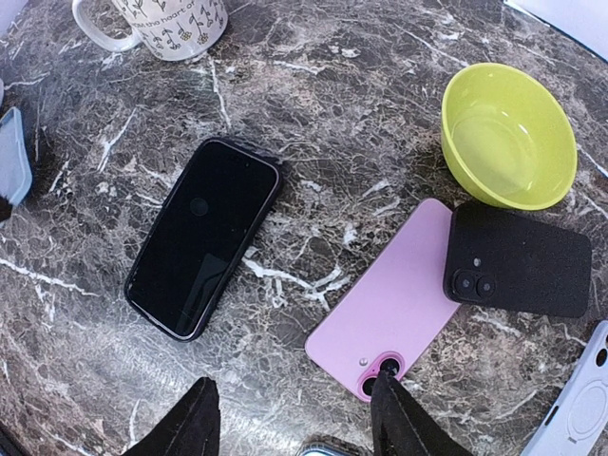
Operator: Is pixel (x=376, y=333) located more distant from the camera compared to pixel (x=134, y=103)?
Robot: No
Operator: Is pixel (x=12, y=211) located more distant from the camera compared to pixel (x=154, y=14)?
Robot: Yes
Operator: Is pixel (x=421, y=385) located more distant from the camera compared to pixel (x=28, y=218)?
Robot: No
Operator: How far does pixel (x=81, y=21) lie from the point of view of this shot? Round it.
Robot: Roughly 8 inches
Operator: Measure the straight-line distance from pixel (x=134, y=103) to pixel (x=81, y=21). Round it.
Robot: Roughly 4 inches
